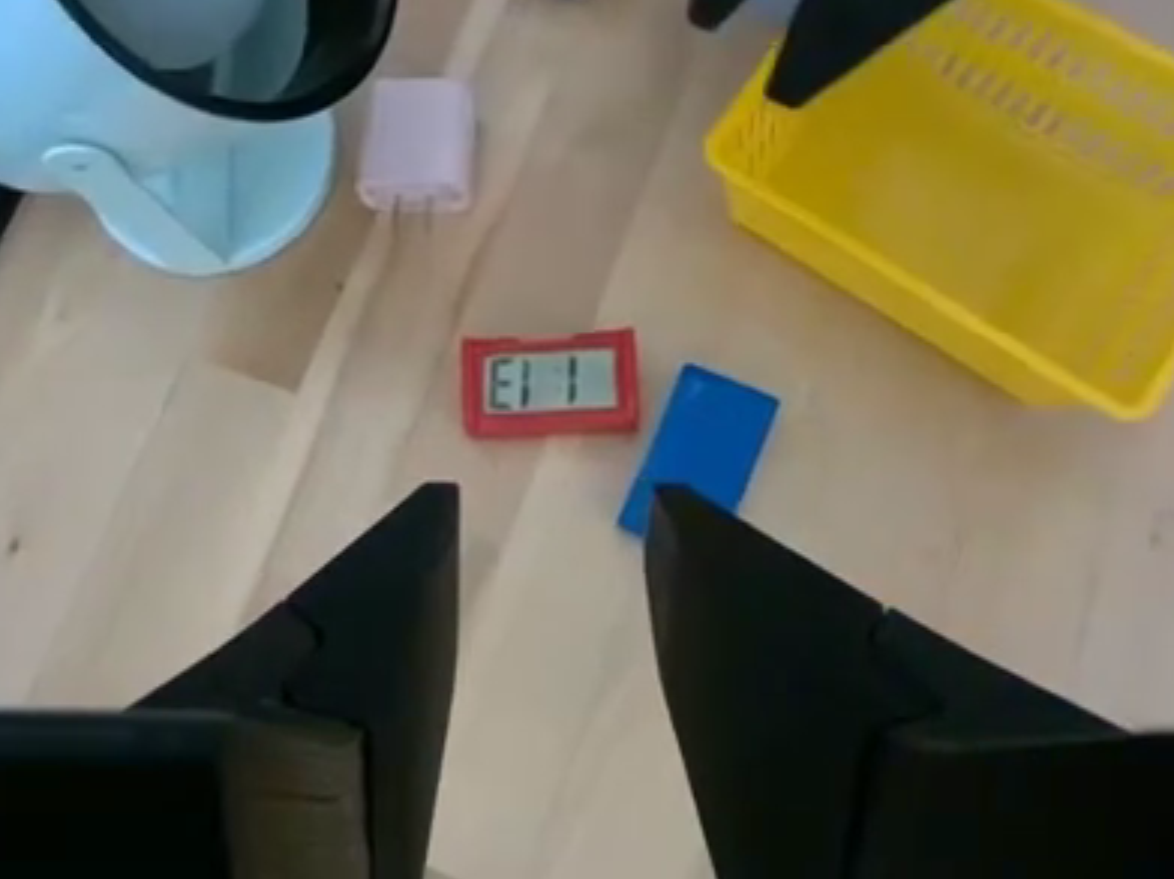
3D dist the blue block seen at (x=701, y=442) to the red block seen at (x=550, y=382) (cm)	5.6
estimated depth of the red block seen at (x=550, y=382) (cm)	34.7
the pinkish white block seen at (x=415, y=145) width, estimated (cm)	4.2
estimated depth of the pinkish white block seen at (x=415, y=145) (cm)	36.3
